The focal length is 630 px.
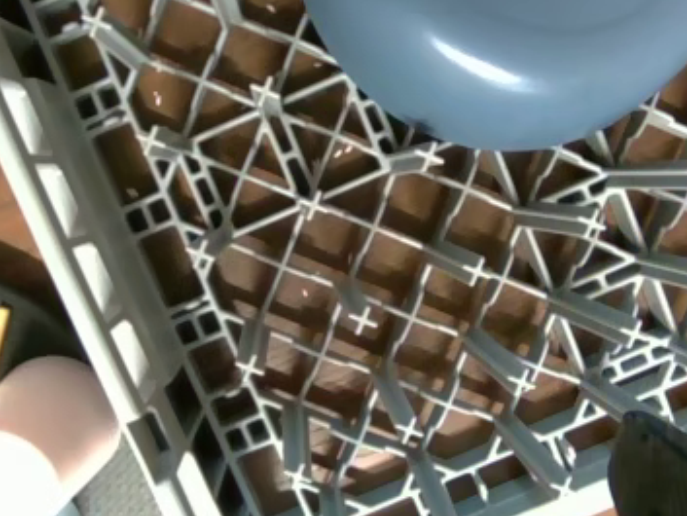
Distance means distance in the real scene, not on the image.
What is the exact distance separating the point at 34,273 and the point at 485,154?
0.866 feet

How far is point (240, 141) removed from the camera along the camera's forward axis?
1.127ft

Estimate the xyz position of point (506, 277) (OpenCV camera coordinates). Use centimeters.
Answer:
(9.0, 1.1, 35.9)

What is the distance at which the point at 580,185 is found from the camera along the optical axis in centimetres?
35.4

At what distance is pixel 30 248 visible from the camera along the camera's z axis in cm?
34.8

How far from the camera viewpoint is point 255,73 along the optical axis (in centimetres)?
34.2

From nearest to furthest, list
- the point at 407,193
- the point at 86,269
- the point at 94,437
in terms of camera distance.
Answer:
the point at 86,269 → the point at 94,437 → the point at 407,193

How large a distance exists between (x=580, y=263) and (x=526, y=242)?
0.103 ft

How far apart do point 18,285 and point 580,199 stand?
0.321 m

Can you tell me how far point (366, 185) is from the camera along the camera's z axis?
1.155 ft

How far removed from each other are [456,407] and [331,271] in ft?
0.346

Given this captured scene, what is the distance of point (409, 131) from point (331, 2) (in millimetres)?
101

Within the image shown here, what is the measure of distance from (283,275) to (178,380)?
0.082m

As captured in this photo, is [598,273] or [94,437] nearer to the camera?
[94,437]

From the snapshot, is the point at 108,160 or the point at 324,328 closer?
the point at 108,160

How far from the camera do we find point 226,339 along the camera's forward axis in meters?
0.348

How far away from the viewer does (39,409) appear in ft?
0.973

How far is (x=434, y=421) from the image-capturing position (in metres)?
0.372

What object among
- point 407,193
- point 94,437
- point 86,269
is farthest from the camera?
point 407,193

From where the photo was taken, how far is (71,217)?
280 mm

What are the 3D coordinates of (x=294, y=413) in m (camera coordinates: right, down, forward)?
(-0.028, 0.087, 0.354)

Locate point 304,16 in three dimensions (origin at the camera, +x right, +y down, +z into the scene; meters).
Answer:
(-0.021, -0.131, 0.337)

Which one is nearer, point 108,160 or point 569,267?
point 108,160
